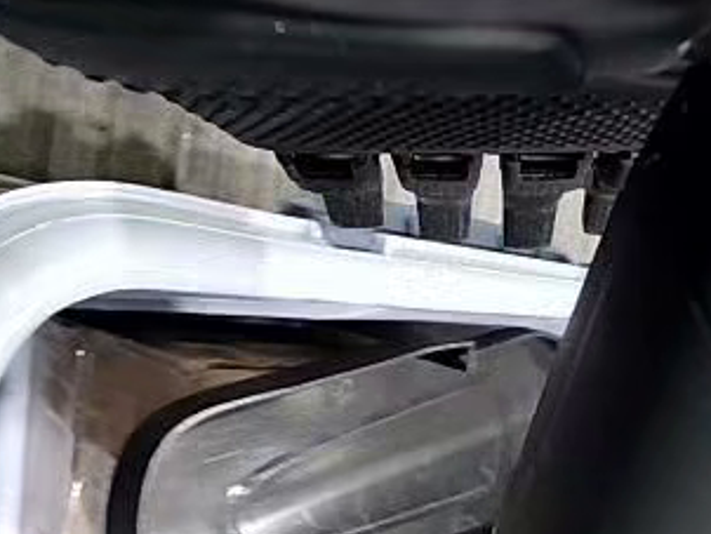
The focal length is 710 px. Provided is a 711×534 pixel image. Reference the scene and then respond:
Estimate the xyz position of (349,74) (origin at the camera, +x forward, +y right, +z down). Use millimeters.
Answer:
(64, 0, -17)

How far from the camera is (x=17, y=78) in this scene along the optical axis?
658 mm

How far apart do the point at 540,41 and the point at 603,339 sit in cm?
3.1

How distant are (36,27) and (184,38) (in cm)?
1.2

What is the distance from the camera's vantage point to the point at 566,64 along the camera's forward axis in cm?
5.9

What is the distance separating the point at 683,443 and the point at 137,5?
0.197 ft

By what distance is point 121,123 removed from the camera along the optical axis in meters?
0.708

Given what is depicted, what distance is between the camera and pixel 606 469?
0.071 meters

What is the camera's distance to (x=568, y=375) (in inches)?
3.08

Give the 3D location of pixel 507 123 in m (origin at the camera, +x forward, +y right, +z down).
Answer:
(0.083, 0.018, -0.017)

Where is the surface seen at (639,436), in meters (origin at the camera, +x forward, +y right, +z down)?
(0.066, 0.028, 0.017)

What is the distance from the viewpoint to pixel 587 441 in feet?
0.240

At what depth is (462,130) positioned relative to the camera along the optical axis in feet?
0.283

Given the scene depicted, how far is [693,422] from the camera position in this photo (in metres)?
0.061

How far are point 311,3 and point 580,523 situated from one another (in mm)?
59

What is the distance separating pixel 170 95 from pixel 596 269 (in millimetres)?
51

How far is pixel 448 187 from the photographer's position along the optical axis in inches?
5.38
